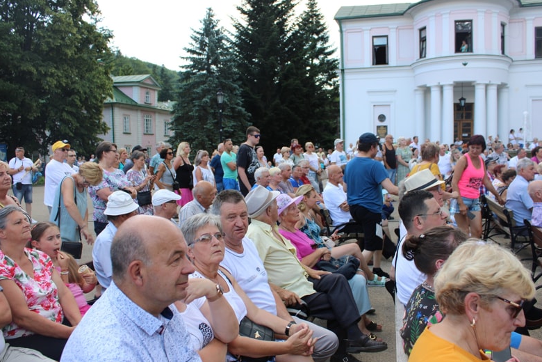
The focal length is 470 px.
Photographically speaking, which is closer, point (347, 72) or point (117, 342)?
point (117, 342)

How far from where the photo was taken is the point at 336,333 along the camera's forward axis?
4.30 meters

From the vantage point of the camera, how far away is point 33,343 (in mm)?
3114

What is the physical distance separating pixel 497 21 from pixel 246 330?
3353cm

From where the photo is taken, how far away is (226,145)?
10898mm

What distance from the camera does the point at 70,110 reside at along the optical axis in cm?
3313

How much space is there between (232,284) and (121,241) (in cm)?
164

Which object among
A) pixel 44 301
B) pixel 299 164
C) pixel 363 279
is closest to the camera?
pixel 44 301

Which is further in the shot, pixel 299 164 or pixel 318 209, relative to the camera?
pixel 299 164

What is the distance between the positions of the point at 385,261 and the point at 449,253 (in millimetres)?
5002

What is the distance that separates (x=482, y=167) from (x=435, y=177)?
273cm

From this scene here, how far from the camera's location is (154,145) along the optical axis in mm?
54963

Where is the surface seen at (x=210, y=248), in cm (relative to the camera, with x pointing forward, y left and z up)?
(312, 40, -45)

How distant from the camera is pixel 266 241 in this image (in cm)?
435

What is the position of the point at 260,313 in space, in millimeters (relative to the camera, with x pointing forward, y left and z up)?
(3389, 73, -964)

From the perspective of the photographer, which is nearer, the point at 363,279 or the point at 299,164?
the point at 363,279

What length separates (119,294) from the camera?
5.79 ft

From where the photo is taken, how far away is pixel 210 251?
311cm

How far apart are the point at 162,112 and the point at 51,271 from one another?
5602cm

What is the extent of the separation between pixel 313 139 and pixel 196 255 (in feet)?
116

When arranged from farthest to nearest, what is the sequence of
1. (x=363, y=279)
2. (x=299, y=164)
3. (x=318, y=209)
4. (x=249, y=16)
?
(x=249, y=16)
(x=299, y=164)
(x=318, y=209)
(x=363, y=279)

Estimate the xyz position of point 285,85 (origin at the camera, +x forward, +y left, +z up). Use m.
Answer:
(35.62, -1.14, 7.27)

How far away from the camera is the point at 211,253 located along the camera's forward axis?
3110mm
